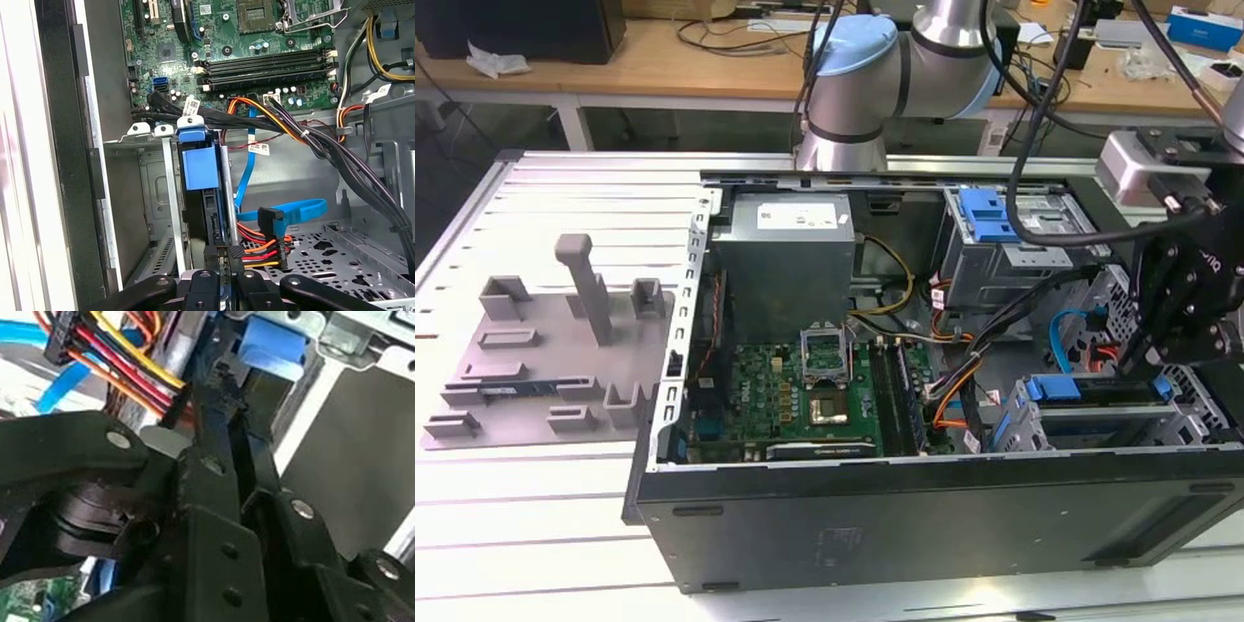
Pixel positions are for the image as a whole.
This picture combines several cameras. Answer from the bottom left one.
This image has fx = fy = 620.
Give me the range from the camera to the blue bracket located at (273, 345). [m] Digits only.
0.157
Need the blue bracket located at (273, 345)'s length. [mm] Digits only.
18
